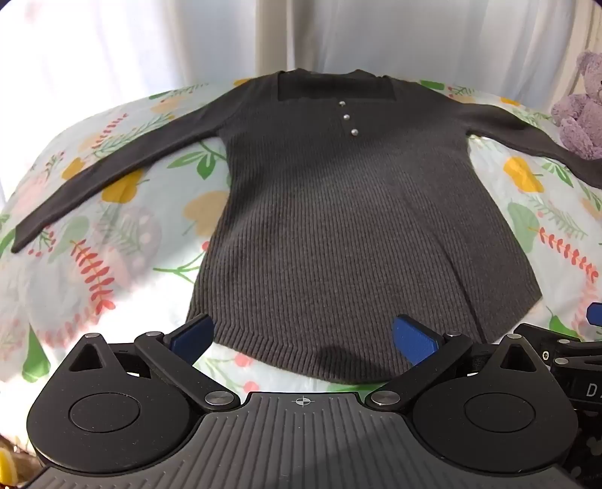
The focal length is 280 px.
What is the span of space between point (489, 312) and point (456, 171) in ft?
0.635

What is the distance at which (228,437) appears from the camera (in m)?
0.046

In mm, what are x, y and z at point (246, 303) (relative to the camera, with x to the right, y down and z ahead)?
(-47, 46, 234)

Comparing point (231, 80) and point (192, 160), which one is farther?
point (231, 80)

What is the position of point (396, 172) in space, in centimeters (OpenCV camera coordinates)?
(11.4, -9.2, 31.9)

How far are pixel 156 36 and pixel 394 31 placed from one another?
0.517m

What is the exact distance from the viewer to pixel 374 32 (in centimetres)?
46.4

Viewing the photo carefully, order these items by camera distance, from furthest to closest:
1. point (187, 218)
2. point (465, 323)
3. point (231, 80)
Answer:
point (231, 80) → point (187, 218) → point (465, 323)

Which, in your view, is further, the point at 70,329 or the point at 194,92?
the point at 194,92

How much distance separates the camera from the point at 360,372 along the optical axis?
0.198 m

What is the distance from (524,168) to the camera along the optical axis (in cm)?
33.0

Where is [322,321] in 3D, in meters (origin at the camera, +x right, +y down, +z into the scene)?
(0.017, 0.059, 0.223)

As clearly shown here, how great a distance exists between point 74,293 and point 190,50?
527 millimetres

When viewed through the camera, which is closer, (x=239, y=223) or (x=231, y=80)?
(x=239, y=223)

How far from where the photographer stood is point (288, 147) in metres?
0.350

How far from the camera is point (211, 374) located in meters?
0.200

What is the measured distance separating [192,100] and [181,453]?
22.54 inches

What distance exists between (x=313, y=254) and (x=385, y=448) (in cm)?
21.9

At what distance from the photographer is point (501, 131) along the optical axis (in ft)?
1.259

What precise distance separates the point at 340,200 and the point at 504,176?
269 mm

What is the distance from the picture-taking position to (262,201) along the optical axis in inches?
11.55

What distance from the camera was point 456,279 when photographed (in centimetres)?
22.7

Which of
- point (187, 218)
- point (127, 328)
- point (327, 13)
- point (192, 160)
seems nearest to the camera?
point (127, 328)
